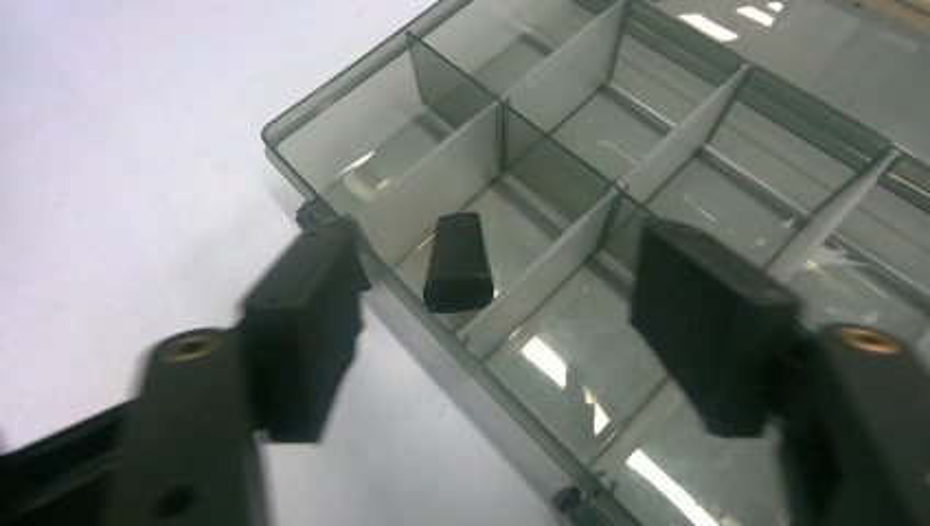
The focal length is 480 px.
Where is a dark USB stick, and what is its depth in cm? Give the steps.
Pixel: (459, 281)
Endpoints: (431, 263), (488, 263)
Size in the image = 488 − 431 = 57 px
Real size ≈ 1.6 cm
Depth = focal length × real size ÷ size in the image = 480 × 1.6 ÷ 57 = 13.5 cm
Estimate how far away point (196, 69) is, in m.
0.232
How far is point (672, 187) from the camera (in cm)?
18.0
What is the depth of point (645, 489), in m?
0.142
